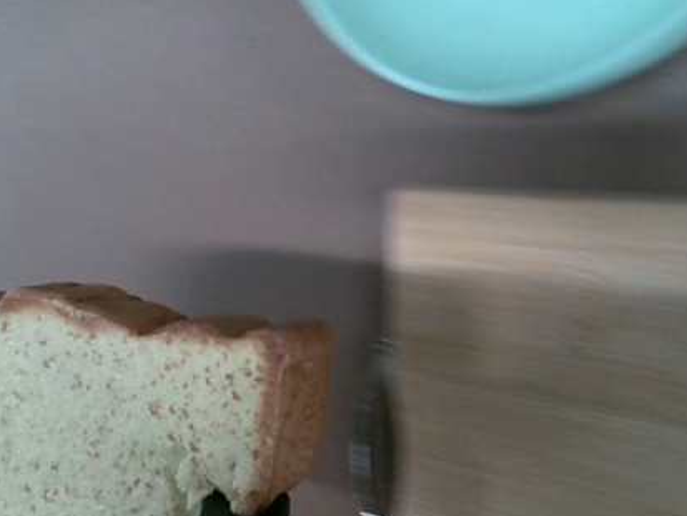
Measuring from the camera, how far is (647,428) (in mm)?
220

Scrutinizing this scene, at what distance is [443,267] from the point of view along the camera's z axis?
0.795ft

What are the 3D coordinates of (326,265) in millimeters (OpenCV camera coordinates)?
(-8, 3, 279)

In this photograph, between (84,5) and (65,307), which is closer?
(65,307)

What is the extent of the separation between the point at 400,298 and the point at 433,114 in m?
0.071

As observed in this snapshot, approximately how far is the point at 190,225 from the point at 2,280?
0.560 ft

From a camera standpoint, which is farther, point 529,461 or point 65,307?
point 529,461

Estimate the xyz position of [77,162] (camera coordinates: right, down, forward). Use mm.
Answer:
(-142, -51, 336)

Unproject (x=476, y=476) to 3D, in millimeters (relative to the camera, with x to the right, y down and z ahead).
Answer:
(52, 87, 255)

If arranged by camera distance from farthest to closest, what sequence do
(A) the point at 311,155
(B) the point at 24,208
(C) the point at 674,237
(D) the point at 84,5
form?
(B) the point at 24,208 > (D) the point at 84,5 > (A) the point at 311,155 > (C) the point at 674,237

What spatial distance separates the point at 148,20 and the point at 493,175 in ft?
0.558

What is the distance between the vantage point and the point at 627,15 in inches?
6.96

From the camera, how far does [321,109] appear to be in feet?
0.859

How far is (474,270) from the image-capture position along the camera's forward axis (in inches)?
9.33

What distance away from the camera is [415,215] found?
0.243 metres

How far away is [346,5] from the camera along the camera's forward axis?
0.195m

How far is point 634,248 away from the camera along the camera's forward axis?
0.210 metres

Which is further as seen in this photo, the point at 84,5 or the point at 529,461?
the point at 84,5

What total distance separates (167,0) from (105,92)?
0.194 feet

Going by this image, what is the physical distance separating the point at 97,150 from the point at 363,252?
0.156 meters

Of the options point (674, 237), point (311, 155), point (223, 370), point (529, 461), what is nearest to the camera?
point (223, 370)

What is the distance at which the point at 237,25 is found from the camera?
10.63 inches

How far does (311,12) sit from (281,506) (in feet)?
0.612
